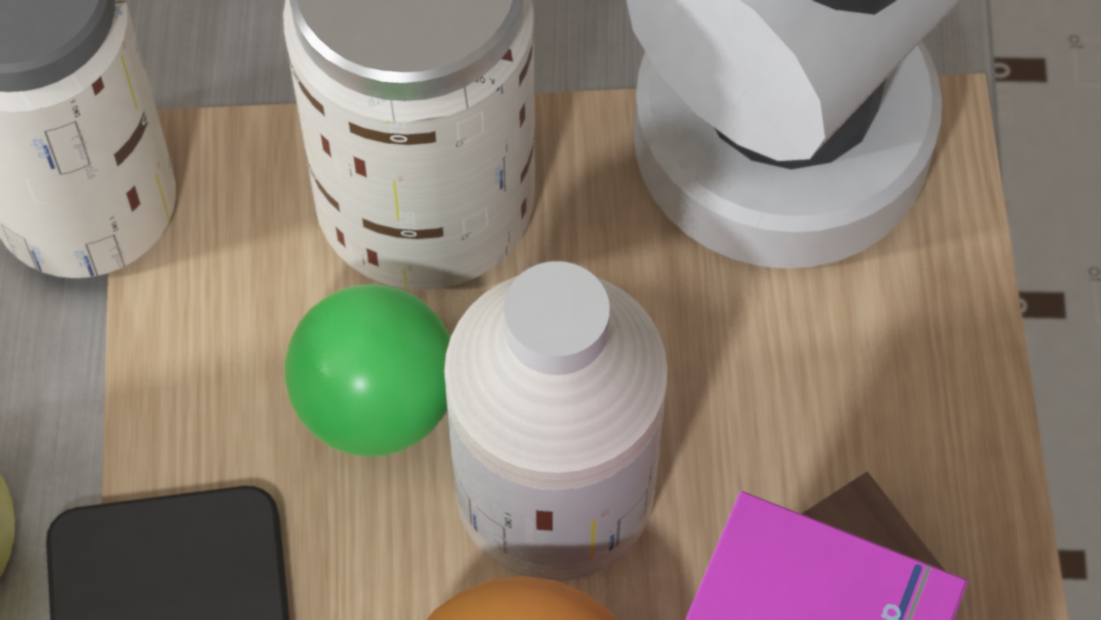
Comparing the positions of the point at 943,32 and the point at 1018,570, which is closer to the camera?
the point at 1018,570

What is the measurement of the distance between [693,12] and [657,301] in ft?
0.42

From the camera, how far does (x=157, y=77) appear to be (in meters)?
0.89

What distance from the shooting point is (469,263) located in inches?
32.92

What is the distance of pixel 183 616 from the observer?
0.79m

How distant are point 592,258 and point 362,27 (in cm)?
15.7

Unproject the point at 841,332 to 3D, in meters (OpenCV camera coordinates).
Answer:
(0.100, 0.008, 0.846)

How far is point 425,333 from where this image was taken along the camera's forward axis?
790 mm

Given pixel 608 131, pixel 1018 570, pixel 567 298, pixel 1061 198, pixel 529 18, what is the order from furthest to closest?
pixel 1061 198 > pixel 608 131 > pixel 1018 570 > pixel 529 18 > pixel 567 298

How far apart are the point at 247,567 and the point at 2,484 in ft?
0.28

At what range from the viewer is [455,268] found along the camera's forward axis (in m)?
0.83

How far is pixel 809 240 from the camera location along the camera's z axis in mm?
834

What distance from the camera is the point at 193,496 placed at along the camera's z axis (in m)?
0.81

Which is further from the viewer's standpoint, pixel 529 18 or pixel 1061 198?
pixel 1061 198

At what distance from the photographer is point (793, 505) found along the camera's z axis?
818 millimetres

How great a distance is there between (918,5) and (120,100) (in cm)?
25.1

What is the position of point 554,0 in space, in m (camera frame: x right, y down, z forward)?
(0.002, -0.114, 0.908)
